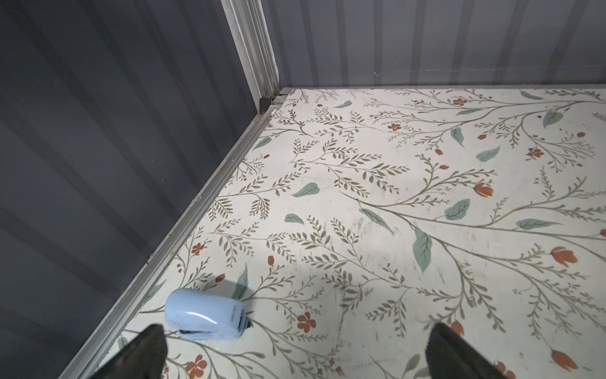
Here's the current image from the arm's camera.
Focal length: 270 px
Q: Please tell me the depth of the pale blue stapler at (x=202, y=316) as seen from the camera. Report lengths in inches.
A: About 7.8 inches.
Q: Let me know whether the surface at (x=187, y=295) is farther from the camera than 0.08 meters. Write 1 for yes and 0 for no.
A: 1
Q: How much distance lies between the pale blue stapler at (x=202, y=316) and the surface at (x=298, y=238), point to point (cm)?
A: About 10.7 centimeters.
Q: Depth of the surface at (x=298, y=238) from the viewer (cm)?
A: About 26.5 centimeters.
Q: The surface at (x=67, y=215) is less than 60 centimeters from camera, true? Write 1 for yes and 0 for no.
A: 1
